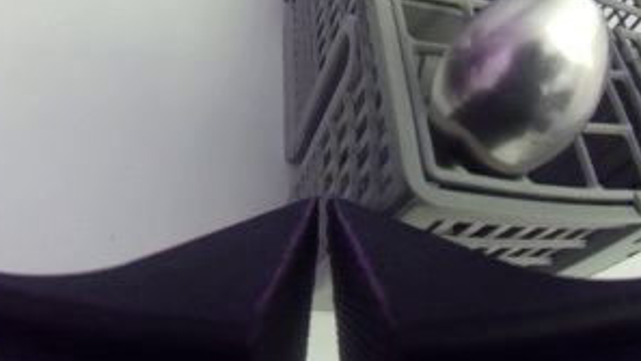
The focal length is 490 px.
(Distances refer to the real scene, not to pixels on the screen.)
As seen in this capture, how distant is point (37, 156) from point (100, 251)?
50mm

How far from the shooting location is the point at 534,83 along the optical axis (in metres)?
0.077

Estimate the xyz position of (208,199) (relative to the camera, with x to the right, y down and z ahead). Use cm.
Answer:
(-4.6, 0.9, 19.8)

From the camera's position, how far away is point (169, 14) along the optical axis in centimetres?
23.4

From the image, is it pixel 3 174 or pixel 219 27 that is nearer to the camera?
pixel 3 174

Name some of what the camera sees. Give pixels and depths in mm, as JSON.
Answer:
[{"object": "steel spoon", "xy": [519, 78], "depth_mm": 77}]

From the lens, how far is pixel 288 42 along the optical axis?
0.235m

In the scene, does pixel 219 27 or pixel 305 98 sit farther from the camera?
pixel 219 27

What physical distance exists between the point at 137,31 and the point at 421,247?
204 mm

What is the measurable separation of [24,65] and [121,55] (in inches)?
1.95

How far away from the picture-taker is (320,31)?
17.2 centimetres

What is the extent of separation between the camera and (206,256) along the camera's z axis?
6.7 centimetres

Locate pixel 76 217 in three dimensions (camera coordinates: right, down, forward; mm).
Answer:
(-96, 18, 179)

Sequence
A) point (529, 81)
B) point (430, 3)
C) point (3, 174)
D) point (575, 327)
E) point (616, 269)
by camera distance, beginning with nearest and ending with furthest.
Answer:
point (575, 327), point (529, 81), point (430, 3), point (3, 174), point (616, 269)

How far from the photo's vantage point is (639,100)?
113 mm

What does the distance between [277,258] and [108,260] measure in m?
0.134

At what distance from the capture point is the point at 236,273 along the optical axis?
2.39 inches

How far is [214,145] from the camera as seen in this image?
0.688 feet
